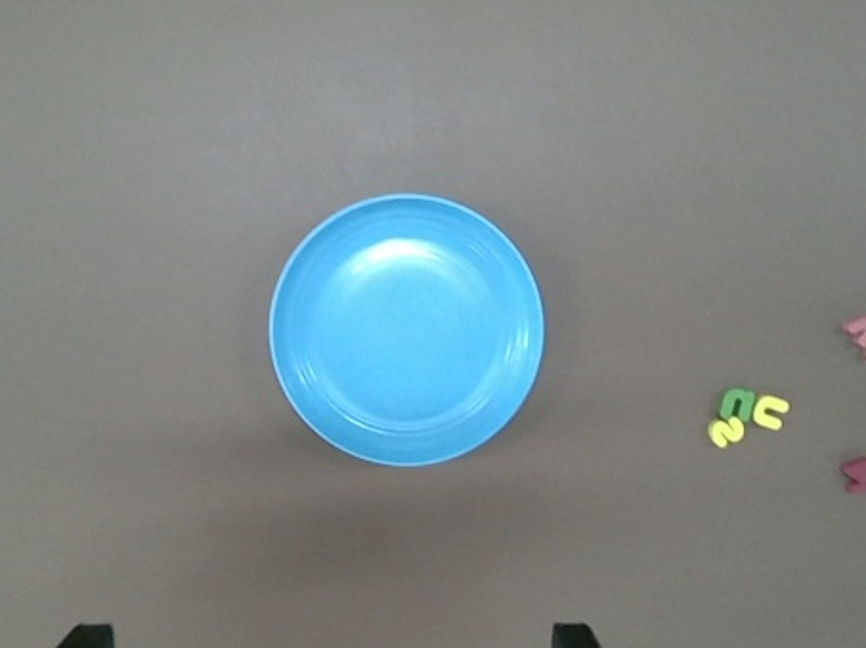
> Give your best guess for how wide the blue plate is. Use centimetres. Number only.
19.7
